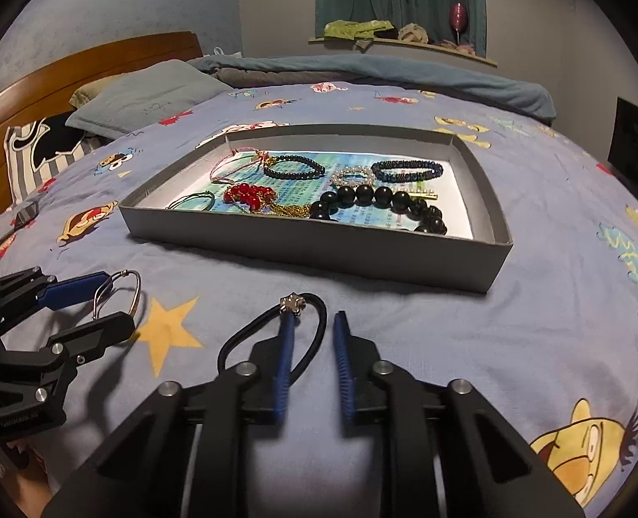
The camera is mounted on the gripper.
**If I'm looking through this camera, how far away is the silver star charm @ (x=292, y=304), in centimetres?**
12 cm

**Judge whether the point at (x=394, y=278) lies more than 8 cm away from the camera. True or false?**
true

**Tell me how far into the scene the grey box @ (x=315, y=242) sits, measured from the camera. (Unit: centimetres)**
13 cm

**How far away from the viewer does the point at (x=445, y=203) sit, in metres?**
0.18 m

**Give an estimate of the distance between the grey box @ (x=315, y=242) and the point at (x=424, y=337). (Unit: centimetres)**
7 cm

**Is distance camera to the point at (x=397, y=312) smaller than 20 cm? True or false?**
true

